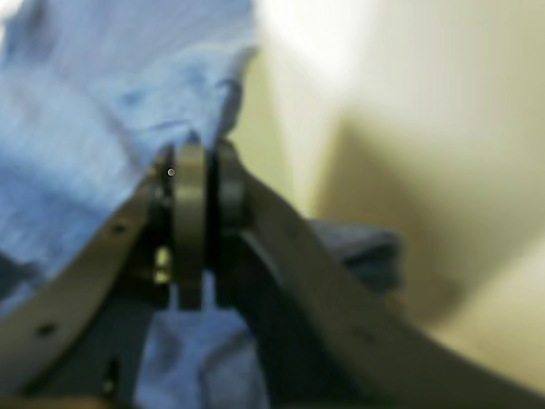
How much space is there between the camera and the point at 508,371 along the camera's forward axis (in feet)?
0.629

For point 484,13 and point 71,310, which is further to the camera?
point 484,13

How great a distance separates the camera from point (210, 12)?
0.726ft

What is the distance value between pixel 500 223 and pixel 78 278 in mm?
192

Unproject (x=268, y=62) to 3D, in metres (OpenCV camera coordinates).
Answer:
(-0.003, -0.081, 0.224)

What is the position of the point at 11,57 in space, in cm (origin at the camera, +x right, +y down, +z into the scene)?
(-16.9, -9.6, 22.8)

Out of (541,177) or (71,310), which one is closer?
(71,310)

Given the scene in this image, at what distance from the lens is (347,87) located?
21.8cm

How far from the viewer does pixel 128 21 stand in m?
0.226

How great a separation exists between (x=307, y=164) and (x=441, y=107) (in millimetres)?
70

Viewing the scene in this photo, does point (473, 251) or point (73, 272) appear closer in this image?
point (73, 272)

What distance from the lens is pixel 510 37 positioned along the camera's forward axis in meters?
0.213

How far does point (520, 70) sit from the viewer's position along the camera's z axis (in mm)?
211

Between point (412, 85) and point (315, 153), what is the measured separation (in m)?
0.059

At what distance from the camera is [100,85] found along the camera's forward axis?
22.1cm

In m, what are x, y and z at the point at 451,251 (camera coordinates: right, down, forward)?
(0.081, 0.022, 0.201)

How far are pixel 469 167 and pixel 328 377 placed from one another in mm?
175

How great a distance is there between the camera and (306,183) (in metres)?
0.212

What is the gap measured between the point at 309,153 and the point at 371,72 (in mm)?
54

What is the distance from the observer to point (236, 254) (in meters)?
0.090

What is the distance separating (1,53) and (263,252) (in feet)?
0.838
